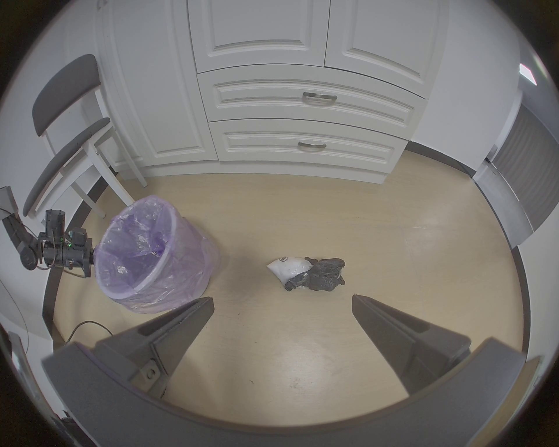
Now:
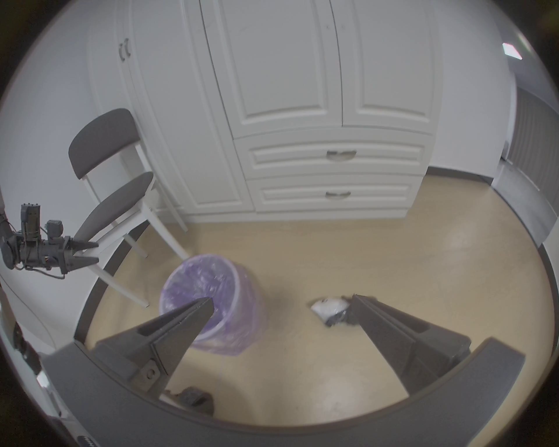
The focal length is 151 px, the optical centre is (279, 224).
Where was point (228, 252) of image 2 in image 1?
[185, 205]
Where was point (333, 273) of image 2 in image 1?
[298, 231]
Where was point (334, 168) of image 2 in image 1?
[310, 114]
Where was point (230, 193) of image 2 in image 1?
[190, 138]
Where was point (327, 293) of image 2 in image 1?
[289, 253]
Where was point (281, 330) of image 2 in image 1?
[236, 291]
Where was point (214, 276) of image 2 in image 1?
[152, 222]
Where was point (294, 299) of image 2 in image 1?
[252, 257]
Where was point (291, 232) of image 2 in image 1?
[257, 186]
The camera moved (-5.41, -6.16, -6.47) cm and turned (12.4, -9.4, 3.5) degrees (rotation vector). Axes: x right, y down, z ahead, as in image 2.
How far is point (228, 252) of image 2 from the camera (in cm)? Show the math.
In image 1: (185, 205)
Lens distortion: too large to triangulate
Estimated depth ~ 70.5 cm
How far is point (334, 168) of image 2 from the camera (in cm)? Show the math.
In image 1: (310, 114)
Lens distortion: too large to triangulate
Estimated depth ~ 55.2 cm
